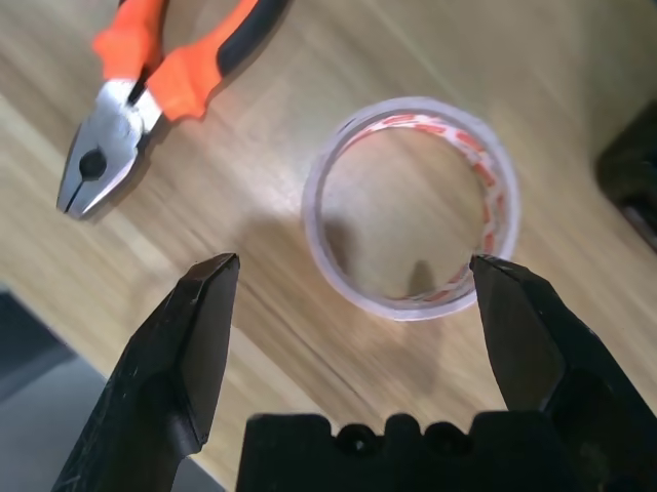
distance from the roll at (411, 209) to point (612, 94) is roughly 10 centimetres
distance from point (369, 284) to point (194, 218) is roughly 8 centimetres
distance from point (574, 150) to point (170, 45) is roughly 18 centimetres
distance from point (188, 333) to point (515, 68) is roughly 17 centimetres
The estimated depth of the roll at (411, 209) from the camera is 17 centimetres.
